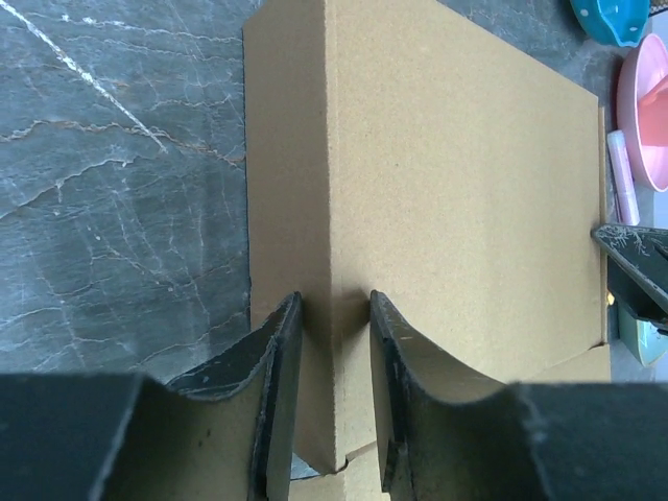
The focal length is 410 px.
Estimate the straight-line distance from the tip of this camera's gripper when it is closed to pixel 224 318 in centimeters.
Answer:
5.7

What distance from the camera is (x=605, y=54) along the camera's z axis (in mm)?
478

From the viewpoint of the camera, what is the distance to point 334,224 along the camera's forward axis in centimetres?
13.3

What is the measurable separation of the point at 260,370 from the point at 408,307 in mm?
90

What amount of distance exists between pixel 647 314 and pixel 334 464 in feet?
1.016

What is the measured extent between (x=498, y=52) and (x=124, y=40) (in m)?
0.169

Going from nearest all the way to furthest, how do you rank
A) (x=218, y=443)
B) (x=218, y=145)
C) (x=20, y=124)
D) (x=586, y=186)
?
1. (x=218, y=443)
2. (x=20, y=124)
3. (x=218, y=145)
4. (x=586, y=186)

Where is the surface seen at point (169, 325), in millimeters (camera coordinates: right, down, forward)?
(-68, 29, 163)

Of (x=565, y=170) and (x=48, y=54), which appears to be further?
(x=565, y=170)

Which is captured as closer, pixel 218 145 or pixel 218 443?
pixel 218 443

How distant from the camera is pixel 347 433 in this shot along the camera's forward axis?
0.138 metres

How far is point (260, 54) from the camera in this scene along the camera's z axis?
0.545 ft

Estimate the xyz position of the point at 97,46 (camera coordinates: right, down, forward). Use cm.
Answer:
(-8.8, -7.5, 14.7)

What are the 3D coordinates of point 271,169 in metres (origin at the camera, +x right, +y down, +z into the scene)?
(-0.027, -0.032, 0.160)

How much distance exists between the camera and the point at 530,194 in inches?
8.87

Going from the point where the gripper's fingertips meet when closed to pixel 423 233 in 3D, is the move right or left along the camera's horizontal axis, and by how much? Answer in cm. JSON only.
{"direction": "right", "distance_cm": 3.5}

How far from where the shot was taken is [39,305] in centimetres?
13.6

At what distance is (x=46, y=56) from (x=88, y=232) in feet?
0.198

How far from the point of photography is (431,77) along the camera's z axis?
169 mm

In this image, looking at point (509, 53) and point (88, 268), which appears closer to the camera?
point (88, 268)

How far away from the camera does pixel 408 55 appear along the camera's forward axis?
160 mm

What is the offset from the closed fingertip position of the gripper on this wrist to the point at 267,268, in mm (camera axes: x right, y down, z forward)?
(-27, -12, 15)

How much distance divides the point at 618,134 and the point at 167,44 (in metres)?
0.504

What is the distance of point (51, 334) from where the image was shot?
0.138m

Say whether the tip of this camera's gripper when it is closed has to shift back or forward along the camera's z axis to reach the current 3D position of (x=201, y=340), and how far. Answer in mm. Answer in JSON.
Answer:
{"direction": "forward", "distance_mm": 22}

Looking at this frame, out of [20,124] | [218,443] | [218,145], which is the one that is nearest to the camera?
[218,443]

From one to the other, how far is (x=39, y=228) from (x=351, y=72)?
0.388ft
